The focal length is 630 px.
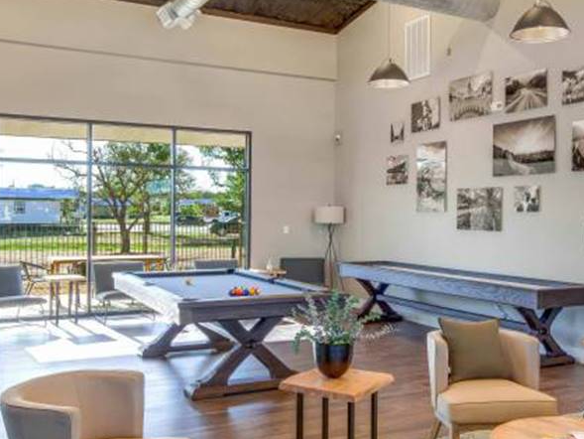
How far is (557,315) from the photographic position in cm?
653

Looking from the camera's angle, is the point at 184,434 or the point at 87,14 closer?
the point at 184,434

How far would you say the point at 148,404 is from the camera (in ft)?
16.2

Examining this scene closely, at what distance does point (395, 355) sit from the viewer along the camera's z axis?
6699 mm

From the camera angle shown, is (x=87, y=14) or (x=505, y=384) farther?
(x=87, y=14)

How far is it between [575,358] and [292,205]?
5391 millimetres

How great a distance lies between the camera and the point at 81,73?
912cm

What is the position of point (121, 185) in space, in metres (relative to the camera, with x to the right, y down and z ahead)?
(-2.53, -0.51, 9.52)

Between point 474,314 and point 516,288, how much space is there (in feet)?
5.00

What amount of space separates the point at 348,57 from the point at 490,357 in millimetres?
7462

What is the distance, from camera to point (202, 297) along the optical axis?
5.51 m

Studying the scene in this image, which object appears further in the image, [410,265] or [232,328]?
[410,265]

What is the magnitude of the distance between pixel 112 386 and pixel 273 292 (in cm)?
286

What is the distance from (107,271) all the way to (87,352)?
1457 mm

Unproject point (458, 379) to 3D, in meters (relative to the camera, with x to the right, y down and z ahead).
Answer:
(1.03, 0.99, 3.85)

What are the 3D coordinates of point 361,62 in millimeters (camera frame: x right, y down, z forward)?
(1119, -2518, 10085)

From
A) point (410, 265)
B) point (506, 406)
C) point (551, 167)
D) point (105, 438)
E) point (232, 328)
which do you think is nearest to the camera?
point (105, 438)

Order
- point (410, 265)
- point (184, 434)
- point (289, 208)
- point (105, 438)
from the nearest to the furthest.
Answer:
point (105, 438), point (184, 434), point (410, 265), point (289, 208)

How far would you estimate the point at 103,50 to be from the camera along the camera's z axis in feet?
30.3

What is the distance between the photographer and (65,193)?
916 cm

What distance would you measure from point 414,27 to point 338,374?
6.56 m

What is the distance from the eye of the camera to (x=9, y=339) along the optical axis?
7.51 metres

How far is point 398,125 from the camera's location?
9.10 m
